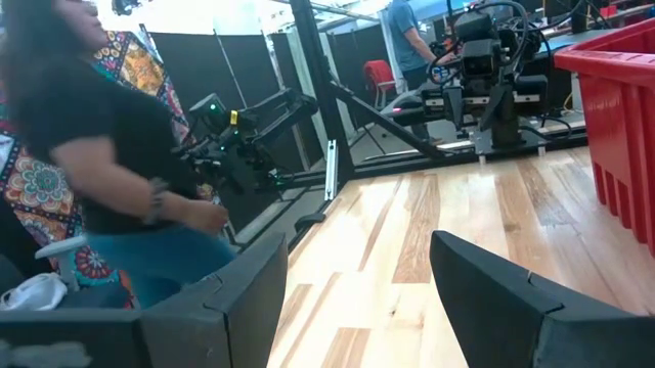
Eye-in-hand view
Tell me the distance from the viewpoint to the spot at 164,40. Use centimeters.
232.9 centimeters
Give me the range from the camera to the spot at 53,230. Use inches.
63.4 inches
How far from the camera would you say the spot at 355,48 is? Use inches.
158.9 inches
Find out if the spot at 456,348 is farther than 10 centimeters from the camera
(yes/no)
Yes
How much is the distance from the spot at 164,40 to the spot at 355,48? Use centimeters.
235.4 centimeters
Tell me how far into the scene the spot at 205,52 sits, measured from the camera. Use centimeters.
266.6 centimeters
